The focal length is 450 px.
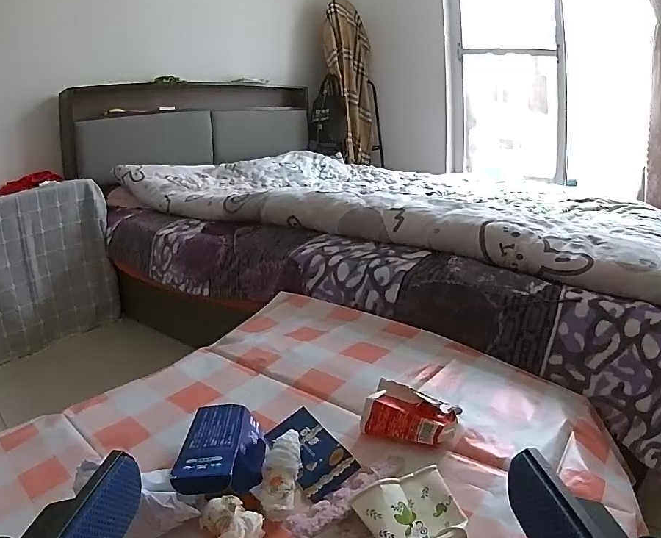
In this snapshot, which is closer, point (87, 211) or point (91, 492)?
point (91, 492)

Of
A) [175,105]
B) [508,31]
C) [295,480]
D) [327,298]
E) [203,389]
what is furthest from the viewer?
[508,31]

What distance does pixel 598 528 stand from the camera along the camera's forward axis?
6.7 cm

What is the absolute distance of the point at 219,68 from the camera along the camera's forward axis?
222.4 centimetres

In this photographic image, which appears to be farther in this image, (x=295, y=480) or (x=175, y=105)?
(x=175, y=105)

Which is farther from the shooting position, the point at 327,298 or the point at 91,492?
the point at 327,298

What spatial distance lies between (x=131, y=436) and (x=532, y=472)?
0.480 m

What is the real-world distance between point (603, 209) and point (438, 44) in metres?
1.770

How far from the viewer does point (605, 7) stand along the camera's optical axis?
194.4cm

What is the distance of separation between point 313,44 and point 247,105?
0.763m

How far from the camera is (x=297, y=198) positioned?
106.8cm

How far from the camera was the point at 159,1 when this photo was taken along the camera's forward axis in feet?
6.153

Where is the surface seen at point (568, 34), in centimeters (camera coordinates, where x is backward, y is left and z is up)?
(-214.5, -137.1, 143.2)

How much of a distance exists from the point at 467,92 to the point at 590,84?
31.39 inches

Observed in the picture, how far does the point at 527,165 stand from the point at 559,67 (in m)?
0.656

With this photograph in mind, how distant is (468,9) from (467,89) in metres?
0.562

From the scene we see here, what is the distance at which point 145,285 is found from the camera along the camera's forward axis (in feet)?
4.422

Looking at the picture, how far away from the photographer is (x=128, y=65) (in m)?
1.830

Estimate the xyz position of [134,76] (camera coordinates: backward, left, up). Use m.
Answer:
(-1.865, 0.910, 0.934)

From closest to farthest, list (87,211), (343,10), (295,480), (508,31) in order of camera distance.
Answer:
(295,480) → (87,211) → (508,31) → (343,10)

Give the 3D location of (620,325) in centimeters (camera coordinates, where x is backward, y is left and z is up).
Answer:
(-54.0, -40.8, -6.6)

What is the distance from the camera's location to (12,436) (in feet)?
1.441

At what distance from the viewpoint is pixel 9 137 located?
1467mm
